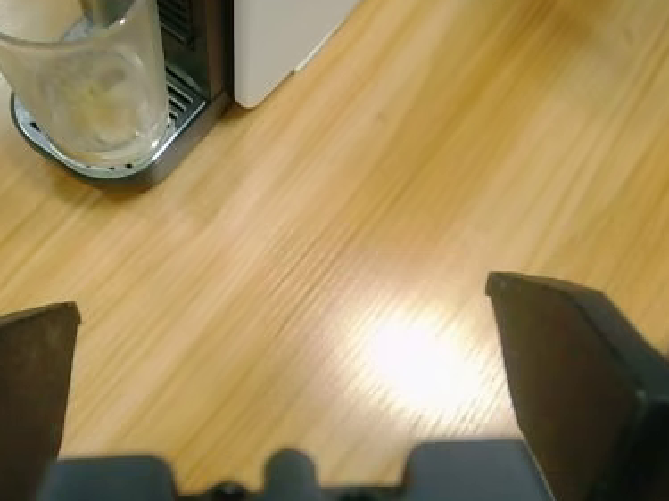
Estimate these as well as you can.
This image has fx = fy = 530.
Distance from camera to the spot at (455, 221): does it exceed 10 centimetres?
yes
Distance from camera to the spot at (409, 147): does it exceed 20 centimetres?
yes
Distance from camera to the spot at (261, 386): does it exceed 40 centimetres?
no
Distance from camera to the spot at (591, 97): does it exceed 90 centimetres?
no
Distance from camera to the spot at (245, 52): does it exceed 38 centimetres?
no
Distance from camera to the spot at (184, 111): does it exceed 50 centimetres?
no
